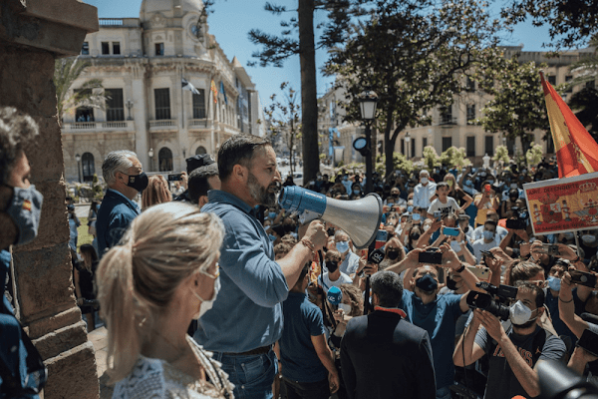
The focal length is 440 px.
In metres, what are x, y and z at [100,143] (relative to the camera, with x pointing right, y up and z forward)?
(-16.98, 4.81, 37.91)

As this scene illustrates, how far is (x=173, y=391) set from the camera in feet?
3.76

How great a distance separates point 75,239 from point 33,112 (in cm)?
706

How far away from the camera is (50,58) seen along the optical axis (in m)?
3.02

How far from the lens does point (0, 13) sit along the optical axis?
2623 mm

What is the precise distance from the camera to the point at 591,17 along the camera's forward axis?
24.1ft

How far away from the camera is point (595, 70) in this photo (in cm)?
2069

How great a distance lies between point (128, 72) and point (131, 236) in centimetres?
4019

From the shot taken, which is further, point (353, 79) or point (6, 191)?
point (353, 79)

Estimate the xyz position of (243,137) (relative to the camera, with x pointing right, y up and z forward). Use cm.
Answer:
(-27, 30, 214)

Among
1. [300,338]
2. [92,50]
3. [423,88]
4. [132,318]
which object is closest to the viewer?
[132,318]

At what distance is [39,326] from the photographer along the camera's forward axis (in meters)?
2.94

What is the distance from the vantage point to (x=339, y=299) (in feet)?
12.0

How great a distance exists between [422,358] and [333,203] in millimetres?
1085

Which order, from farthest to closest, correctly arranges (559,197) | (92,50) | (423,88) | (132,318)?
(92,50), (423,88), (559,197), (132,318)

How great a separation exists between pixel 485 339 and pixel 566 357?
1.54ft

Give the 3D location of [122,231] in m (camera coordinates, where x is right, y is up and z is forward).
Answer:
(-0.66, -0.12, 1.66)

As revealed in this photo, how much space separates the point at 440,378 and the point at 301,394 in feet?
3.42

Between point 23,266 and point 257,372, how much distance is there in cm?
184

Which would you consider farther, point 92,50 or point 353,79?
point 92,50

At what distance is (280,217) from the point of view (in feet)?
28.3

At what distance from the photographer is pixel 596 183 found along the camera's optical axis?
389cm

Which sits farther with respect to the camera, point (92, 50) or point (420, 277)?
point (92, 50)
